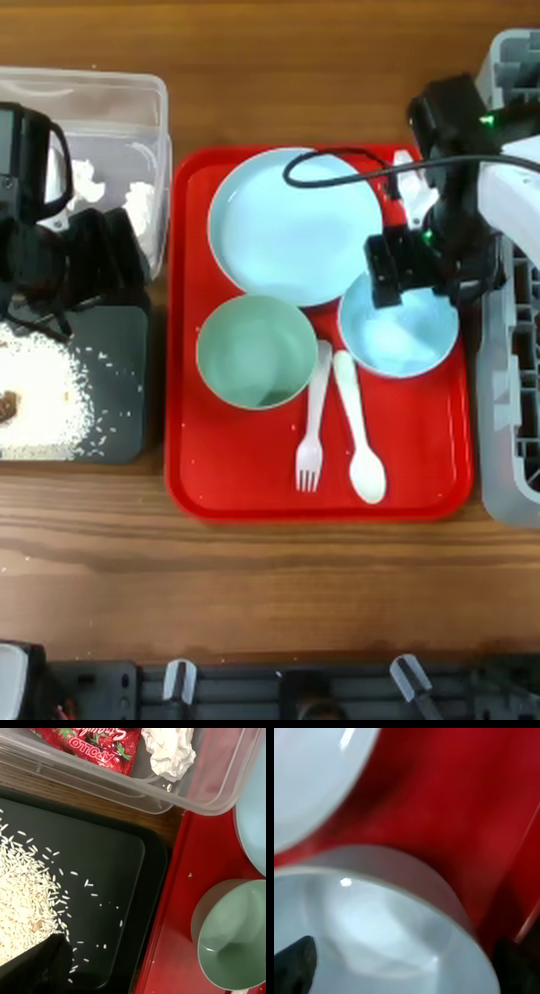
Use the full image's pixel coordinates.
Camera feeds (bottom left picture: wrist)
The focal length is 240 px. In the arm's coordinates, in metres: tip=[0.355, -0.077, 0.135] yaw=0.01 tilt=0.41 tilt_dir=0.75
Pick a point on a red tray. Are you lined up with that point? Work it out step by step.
Red tray: pixel (184, 876)
Where the gripper would land: (123, 870)
Gap right in the image ~ 0.062 m
Gap up in the image ~ -0.010 m
Image right, in the arm's axes = (cos(yaw), sin(yaw)) = (cos(0.01), sin(0.01)) = (1.000, 0.010)
Image up, in the arm's axes = (-sin(yaw), cos(yaw)) = (-0.010, 1.000)
Move = gap right * image right + gap up * image up = 0.062 * (1.000, 0.010) + (-0.010) * (-0.010, 1.000) = (0.062, -0.009) m
Target = tip + move = (0.355, -0.077) + (0.062, -0.009) = (0.417, -0.086) m
Distance to move = sqrt(0.062**2 + (-0.009)**2) = 0.063 m
Lined up (within 0.02 m)? 0.063 >= 0.02, so no
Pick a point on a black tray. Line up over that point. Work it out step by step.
Black tray: pixel (117, 854)
Where the gripper would land: (123, 870)
Gap right in the image ~ -0.005 m
Gap up in the image ~ 0.015 m
Image right, in the arm's axes = (cos(yaw), sin(yaw)) = (cos(0.01), sin(0.01)) = (1.000, 0.010)
Image up, in the arm's axes = (-sin(yaw), cos(yaw)) = (-0.010, 1.000)
Move = gap right * image right + gap up * image up = -0.005 * (1.000, 0.010) + 0.015 * (-0.010, 1.000) = (-0.005, 0.015) m
Target = tip + move = (0.355, -0.077) + (-0.005, 0.015) = (0.350, -0.062) m
Distance to move = sqrt((-0.005)**2 + 0.015**2) = 0.016 m
Lined up to begin with (within 0.02 m)? 0.016 < 0.02, so yes
